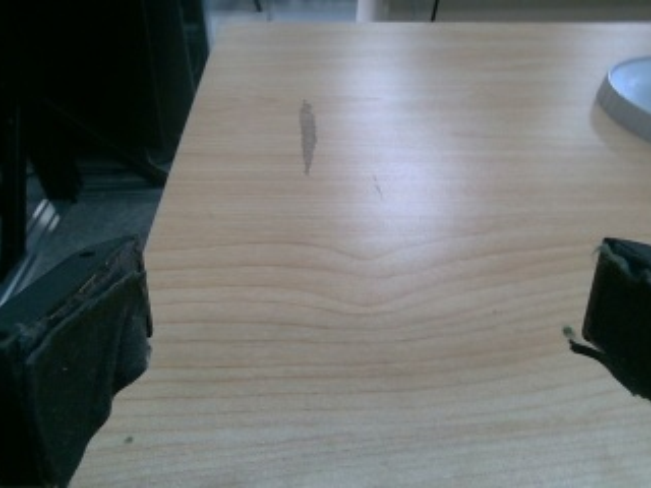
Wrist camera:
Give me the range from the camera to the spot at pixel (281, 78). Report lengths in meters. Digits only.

0.320

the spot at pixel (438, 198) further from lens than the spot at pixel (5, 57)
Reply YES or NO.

NO

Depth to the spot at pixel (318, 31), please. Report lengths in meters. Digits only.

0.415

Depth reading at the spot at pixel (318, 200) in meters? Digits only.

0.203

